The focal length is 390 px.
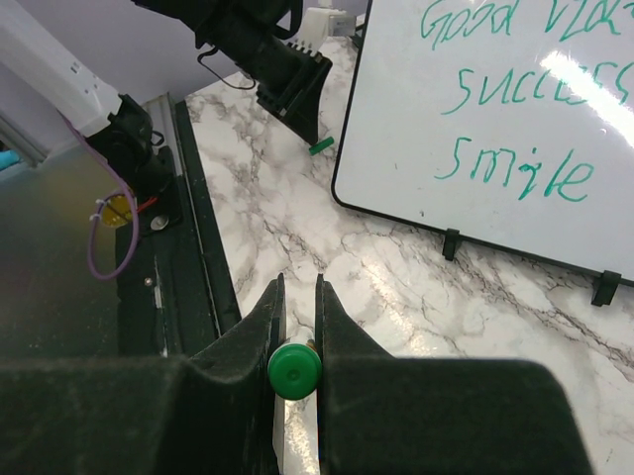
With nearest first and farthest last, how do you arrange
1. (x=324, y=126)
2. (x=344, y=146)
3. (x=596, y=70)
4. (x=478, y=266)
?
(x=596, y=70) < (x=478, y=266) < (x=344, y=146) < (x=324, y=126)

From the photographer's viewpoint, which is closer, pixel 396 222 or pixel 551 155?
pixel 551 155

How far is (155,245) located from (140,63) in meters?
0.423

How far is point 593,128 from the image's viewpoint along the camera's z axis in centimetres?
34.7

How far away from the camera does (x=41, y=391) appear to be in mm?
34

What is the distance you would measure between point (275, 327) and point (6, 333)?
62.2 cm

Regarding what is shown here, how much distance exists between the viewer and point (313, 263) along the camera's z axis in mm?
481

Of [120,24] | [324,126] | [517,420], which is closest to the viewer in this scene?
[517,420]

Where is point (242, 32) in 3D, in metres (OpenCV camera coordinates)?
(-0.086, -0.231, 0.429)

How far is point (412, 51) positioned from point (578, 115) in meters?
0.177

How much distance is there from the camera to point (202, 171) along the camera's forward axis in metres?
0.646

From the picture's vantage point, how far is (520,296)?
39.2 centimetres

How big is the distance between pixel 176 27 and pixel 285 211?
18.50 inches

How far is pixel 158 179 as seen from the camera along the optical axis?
60.8 centimetres

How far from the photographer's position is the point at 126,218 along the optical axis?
0.617 m

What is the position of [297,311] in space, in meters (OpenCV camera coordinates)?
(-0.025, 0.082, 0.448)

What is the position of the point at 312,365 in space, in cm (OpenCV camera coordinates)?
(-0.1, 2.4, 7.5)

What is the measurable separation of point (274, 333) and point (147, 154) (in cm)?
53.8

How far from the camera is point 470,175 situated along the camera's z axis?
15.88 inches

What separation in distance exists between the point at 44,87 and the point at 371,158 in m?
0.400

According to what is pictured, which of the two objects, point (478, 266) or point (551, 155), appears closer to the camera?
point (551, 155)

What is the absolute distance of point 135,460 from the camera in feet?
0.100

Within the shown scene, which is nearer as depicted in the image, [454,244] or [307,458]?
[307,458]
